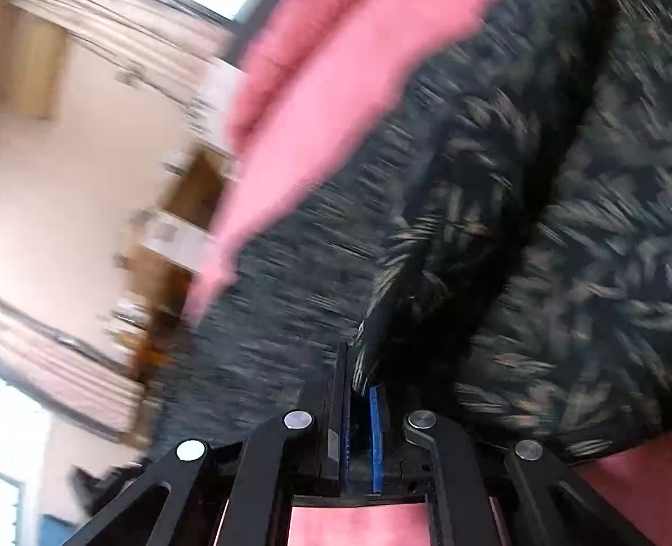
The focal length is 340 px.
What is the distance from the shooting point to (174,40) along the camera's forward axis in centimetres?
146.7

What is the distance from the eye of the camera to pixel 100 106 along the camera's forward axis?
1.759 meters

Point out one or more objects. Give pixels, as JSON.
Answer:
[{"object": "pants", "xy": [637, 231]}]

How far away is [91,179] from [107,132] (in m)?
0.358

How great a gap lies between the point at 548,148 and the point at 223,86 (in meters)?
1.996

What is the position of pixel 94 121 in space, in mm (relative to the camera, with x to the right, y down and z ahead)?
(-1735, -1060, 1827)

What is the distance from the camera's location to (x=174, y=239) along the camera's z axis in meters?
1.646

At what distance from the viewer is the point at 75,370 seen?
1.213m

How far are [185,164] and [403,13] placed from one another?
2.059 metres

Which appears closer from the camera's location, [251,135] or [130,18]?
[251,135]

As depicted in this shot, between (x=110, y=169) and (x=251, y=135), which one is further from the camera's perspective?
(x=110, y=169)

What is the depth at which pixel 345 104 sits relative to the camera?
356mm

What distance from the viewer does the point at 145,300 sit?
169.3 centimetres

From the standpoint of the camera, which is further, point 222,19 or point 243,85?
point 222,19

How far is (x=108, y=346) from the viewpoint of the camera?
5.094 ft

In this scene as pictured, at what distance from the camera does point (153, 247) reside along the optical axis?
5.086 feet

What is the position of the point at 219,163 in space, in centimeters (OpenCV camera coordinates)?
(-79.1, -73.2, 214.5)

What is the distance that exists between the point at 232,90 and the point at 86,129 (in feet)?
4.100
